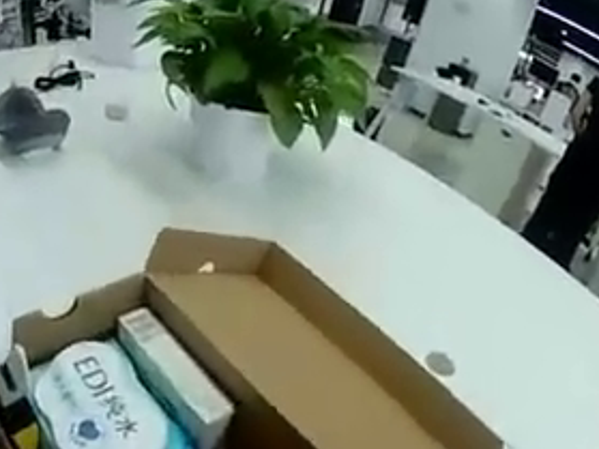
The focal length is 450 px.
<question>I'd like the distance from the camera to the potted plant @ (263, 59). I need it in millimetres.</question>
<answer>606 mm</answer>
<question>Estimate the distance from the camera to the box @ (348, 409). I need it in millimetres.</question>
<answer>318 mm</answer>
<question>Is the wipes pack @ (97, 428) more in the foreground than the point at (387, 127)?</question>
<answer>yes</answer>
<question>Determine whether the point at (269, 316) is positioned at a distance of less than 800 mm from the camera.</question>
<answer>yes</answer>
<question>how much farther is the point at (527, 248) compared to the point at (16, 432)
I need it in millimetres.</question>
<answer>680 mm</answer>
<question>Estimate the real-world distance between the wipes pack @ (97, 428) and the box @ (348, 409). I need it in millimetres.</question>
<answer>182 mm</answer>
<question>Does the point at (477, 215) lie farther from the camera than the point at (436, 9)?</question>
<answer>no</answer>
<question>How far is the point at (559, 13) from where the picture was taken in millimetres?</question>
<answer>4822 mm</answer>
